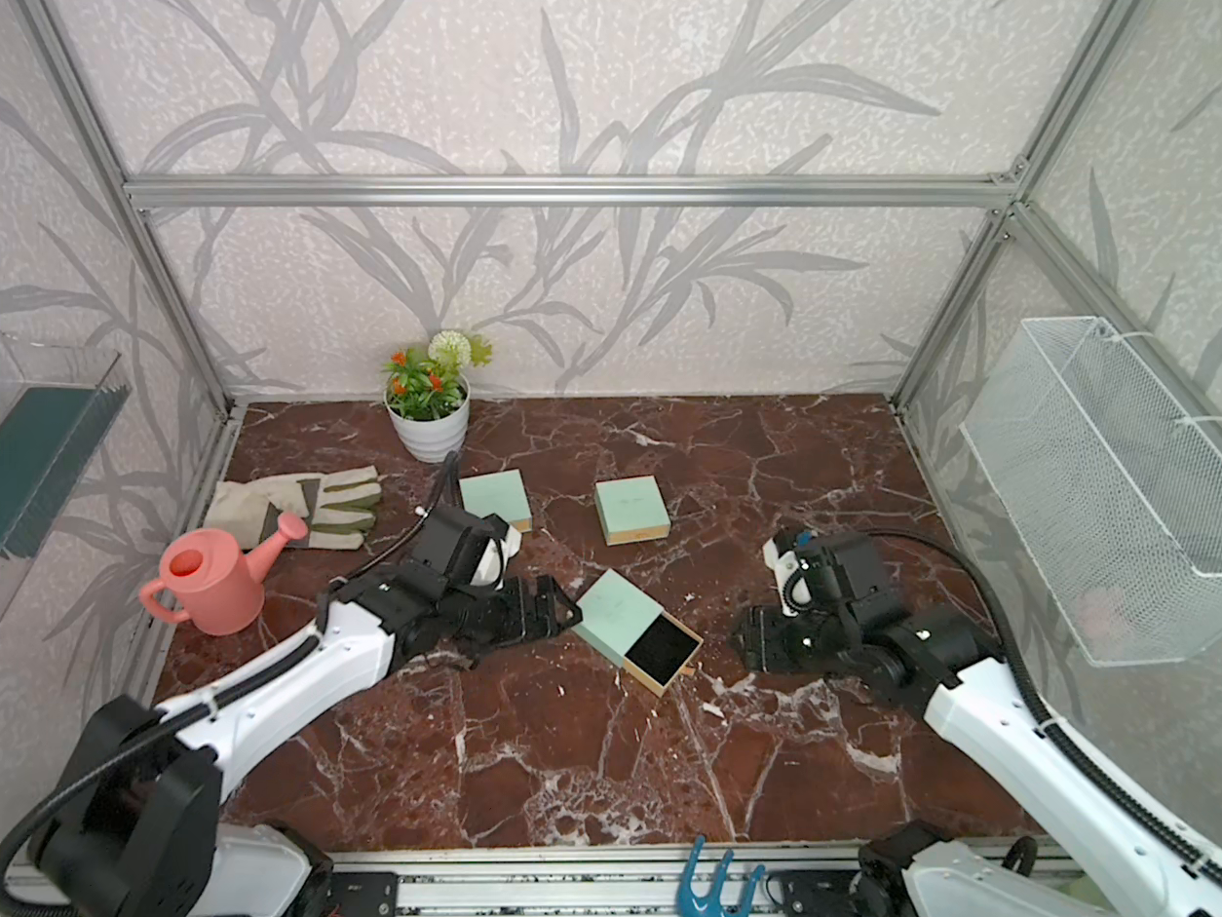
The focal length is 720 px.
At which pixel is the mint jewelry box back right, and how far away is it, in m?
(632, 511), 1.055 m
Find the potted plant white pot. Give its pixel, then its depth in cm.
(442, 439), 110.0 cm
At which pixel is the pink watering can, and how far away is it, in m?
(207, 580), 0.879 m
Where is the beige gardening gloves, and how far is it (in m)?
(337, 508), 1.084 m
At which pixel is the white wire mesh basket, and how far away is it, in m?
(1154, 538), 0.634 m
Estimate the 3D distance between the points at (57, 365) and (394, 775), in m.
0.643
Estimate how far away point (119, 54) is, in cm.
84.2
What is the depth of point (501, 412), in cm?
122.3
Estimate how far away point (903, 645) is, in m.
0.547
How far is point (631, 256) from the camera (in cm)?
107.0
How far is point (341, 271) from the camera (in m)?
1.078
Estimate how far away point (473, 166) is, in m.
0.958
